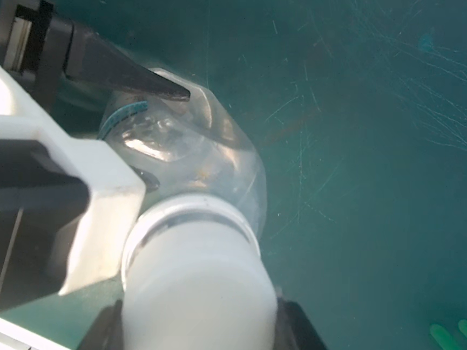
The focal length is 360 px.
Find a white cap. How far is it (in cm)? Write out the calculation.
Pixel: (198, 313)
Edges: (124, 299), (275, 297)
Span in the image = √((275 - 124)² + (299 - 297)²) = 151 px
Physical span ≈ 3.7 cm
Depth = focal length × physical span / span in the image = 360 × 3.7 / 151 = 8.8 cm
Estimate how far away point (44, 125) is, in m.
0.108
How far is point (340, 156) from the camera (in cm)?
28.3
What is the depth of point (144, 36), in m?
0.240
